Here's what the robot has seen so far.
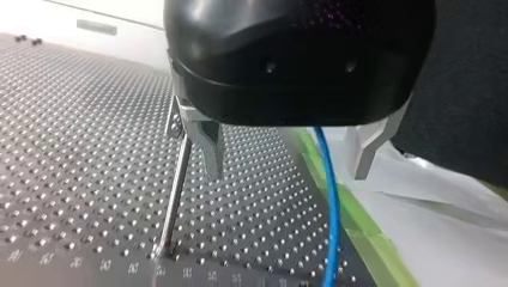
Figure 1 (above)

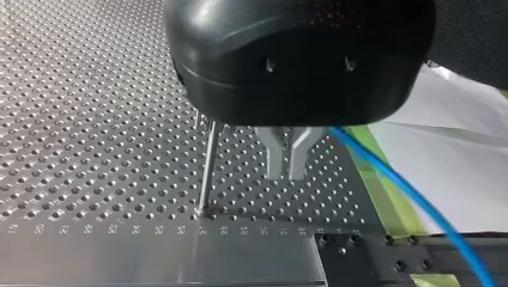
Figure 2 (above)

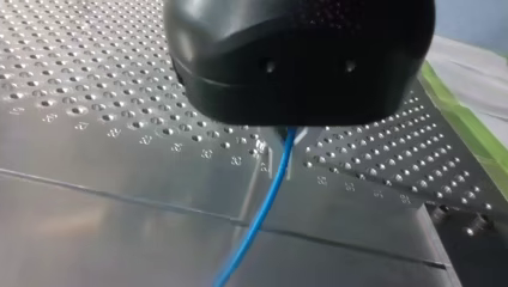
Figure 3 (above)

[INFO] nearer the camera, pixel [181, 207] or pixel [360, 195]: pixel [181, 207]
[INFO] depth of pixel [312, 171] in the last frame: 253 mm
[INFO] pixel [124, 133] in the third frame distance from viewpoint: 236 mm
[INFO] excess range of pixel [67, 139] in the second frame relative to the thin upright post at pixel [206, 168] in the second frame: 76 mm
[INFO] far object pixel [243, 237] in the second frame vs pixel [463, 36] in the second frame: pixel [463, 36] in the second frame
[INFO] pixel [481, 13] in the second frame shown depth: 741 mm
